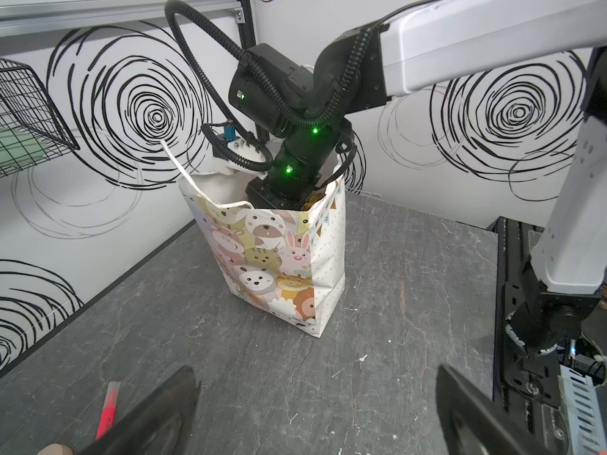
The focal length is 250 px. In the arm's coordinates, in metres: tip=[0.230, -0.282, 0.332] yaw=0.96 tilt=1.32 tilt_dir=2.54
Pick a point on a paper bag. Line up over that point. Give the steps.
Paper bag: at (271, 260)
Spot straight below the gripper: below the picture
Gap right in the picture ≈ -0.067 m
Gap up in the picture ≈ 0.196 m
Picture right, in the arm's axes = (cos(yaw), sin(yaw)) = (cos(0.96), sin(0.96)) = (0.574, 0.819)
Picture up, in the arm's axes = (-sin(yaw), cos(yaw)) = (-0.819, 0.574)
Move = gap right × picture right + gap up × picture up = -0.067 × (0.574, 0.819) + 0.196 × (-0.819, 0.574) = (-0.199, 0.058) m
Goal = tip + move = (0.230, -0.282) + (-0.199, 0.058) = (0.031, -0.224) m
Length of the move = √((-0.199)² + 0.058²) = 0.207 m
Lined up already (within 0.02 m)? 0.207 ≥ 0.02, so no
